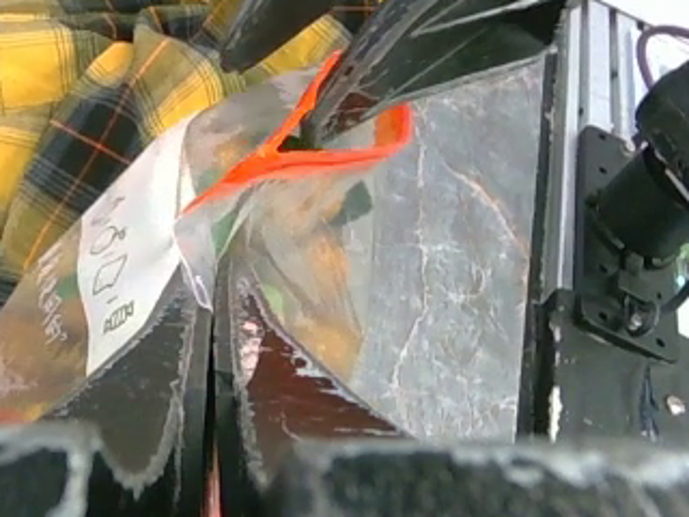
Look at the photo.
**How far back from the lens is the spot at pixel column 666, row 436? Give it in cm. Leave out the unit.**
52.6

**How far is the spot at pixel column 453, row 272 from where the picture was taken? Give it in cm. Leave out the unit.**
54.0

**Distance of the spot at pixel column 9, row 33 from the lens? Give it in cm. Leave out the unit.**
45.8

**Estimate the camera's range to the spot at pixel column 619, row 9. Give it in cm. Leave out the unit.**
83.5

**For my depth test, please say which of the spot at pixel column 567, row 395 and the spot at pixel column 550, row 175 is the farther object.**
spot at pixel column 550, row 175

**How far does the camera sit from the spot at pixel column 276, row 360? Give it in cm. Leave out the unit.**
9.8

